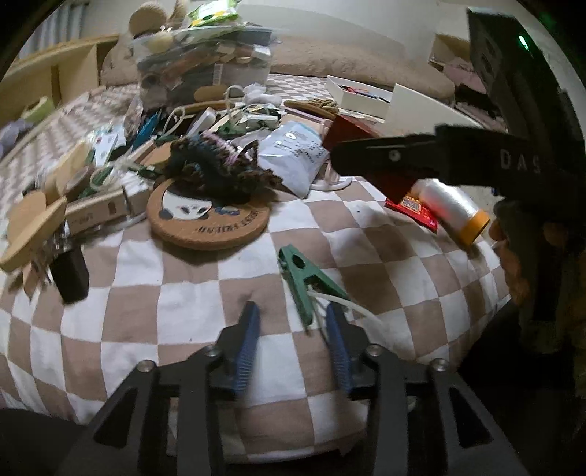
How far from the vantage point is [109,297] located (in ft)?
0.35

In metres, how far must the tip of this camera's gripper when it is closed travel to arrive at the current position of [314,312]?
0.01

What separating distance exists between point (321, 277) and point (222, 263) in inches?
2.46

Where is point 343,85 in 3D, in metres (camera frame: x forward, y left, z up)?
(0.660, -0.200, 0.624)

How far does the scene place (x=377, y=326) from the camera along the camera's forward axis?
12.6cm

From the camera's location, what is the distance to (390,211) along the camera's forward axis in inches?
8.01

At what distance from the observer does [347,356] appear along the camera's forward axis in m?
0.08

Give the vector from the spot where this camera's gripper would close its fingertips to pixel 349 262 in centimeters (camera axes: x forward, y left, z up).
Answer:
(2.4, -4.1, 2.7)

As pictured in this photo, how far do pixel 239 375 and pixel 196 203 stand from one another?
125 mm

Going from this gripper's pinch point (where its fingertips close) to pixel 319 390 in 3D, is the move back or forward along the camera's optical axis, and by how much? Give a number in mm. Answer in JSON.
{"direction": "back", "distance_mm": 30}

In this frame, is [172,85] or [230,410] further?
[172,85]

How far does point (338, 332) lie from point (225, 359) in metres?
0.05

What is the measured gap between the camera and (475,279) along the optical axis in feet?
0.54

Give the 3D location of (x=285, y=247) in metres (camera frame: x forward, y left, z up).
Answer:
(0.146, 0.003, 0.002)

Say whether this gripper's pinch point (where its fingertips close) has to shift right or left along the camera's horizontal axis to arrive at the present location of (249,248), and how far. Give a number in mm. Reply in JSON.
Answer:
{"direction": "left", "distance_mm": 27}

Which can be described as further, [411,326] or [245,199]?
[245,199]

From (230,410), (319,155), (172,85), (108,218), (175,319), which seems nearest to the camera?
(230,410)

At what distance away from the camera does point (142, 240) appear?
0.458ft

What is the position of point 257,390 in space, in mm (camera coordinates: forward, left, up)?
(95, 16, -69)

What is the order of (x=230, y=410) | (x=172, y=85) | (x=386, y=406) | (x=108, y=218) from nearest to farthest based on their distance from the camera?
1. (x=386, y=406)
2. (x=230, y=410)
3. (x=108, y=218)
4. (x=172, y=85)

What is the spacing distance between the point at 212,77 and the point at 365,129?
501 mm

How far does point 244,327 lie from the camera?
0.315 feet

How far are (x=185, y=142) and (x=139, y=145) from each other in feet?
0.53

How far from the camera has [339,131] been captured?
106mm

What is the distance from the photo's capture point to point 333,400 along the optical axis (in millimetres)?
98

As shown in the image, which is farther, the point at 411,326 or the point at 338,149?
the point at 411,326

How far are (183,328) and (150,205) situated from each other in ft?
0.30
